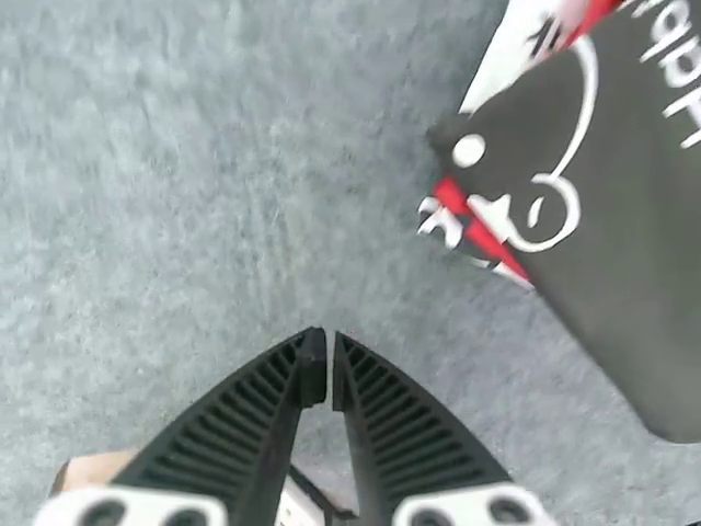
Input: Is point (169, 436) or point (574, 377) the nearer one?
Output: Point (169, 436)
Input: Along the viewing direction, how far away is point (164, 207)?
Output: 0.238 metres
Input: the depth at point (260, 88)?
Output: 0.229 metres
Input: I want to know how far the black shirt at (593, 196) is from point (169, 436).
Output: 0.162 metres
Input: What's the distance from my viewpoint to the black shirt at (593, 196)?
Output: 0.182 metres
